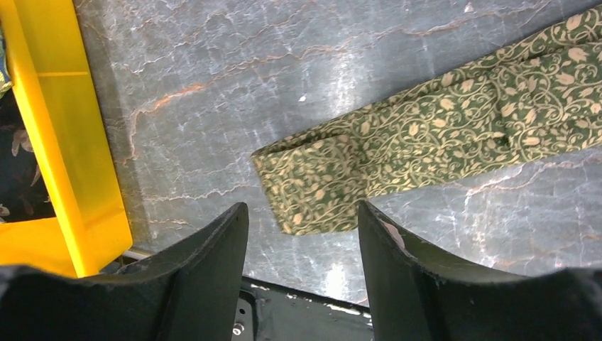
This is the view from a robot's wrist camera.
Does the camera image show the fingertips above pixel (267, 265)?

Yes.

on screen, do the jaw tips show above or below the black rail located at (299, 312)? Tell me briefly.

In the picture, the jaw tips are above the black rail located at (299, 312).

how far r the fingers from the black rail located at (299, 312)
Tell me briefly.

Approximately 16.0 cm.

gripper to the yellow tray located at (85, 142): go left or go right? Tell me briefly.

From what I can see, left.

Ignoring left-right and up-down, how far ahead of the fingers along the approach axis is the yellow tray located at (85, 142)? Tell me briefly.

10.3 cm from the fingertips.

